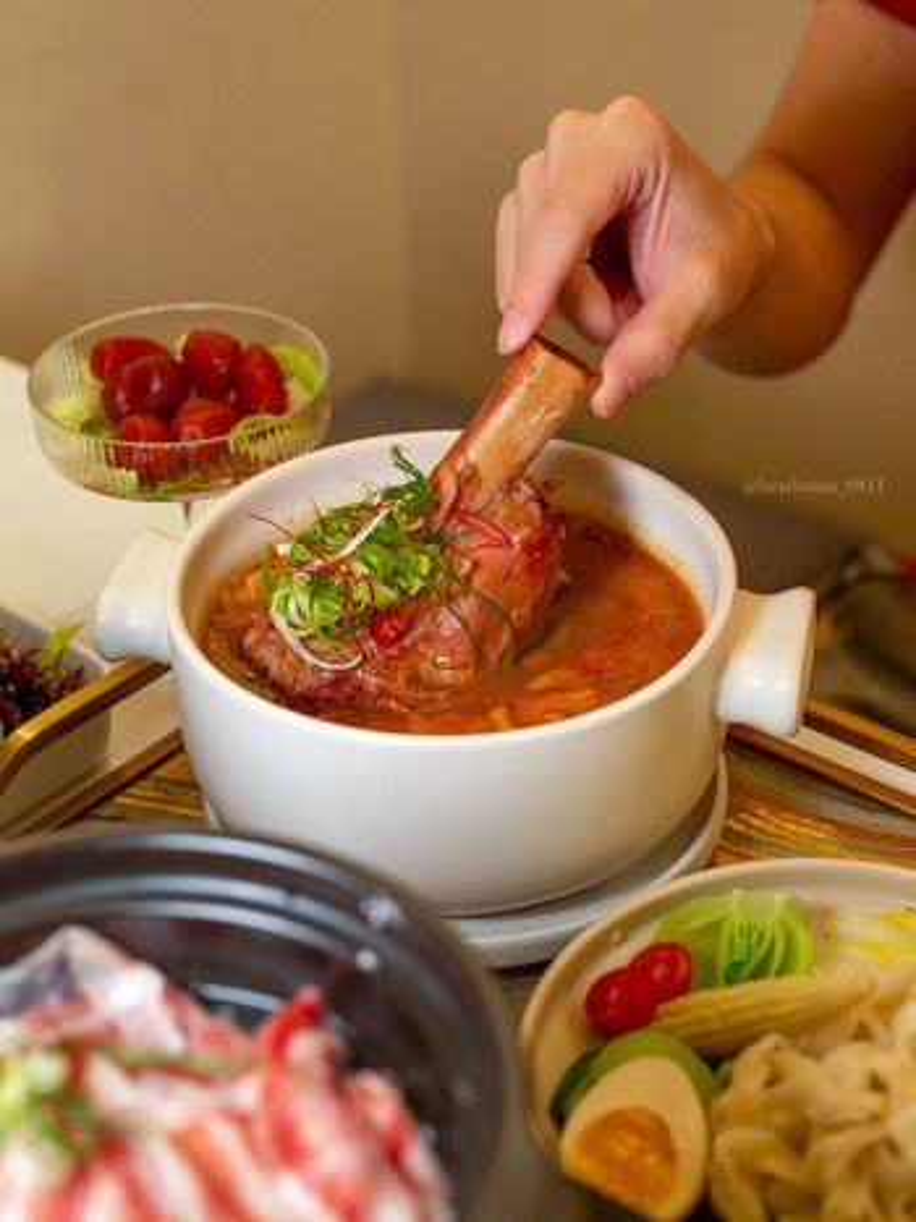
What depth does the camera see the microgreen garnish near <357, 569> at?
86.1 centimetres
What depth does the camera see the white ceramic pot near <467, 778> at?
78.3 centimetres
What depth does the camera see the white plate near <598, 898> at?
85.1 centimetres
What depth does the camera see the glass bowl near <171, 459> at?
107.2 centimetres
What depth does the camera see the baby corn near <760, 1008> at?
77.8 centimetres
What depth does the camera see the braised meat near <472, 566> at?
87.4 centimetres
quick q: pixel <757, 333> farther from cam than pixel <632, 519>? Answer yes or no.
yes
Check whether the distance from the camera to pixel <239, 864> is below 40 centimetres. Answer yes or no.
no
